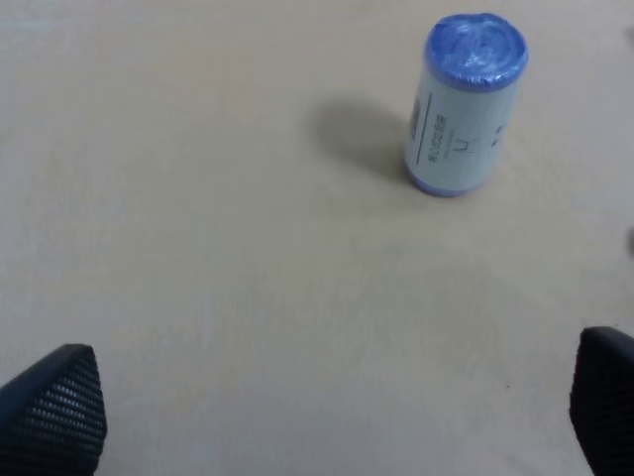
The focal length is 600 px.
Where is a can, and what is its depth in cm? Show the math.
Position in the image: (466, 104)
Edge pixels: (418, 89), (507, 119)
Size in pixels = √((507 - 418)² + (119 - 89)²) = 94 px
Physical size ≈ 6.2 cm
Distance from the camera = focal length × physical size / size in pixels = 600 × 6.2 / 94 = 39.6 cm
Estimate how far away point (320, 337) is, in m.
0.386
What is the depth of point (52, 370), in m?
0.103
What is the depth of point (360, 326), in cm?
39.1
